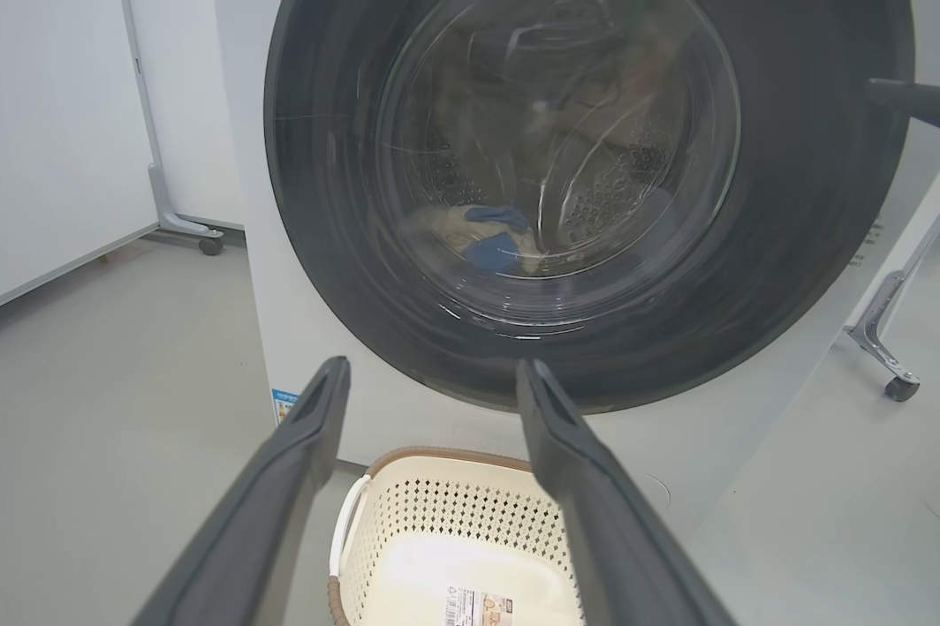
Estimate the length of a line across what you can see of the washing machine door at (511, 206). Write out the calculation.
Real span ≈ 45.9 cm
Opposite edges: (277, 206), (880, 206)
Span in the image = 880 - 277 = 603 px
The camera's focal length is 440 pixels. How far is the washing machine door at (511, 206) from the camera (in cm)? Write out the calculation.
Distance = focal length * real span / span in the image = 440 * 45.9 / 603 = 33.5 cm
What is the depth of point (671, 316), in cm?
38.8
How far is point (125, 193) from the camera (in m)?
1.129
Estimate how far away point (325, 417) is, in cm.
9.0
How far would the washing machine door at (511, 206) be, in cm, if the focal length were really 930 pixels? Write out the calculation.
Distance = focal length * real span / span in the image = 930 * 45.9 / 603 = 70.8 cm
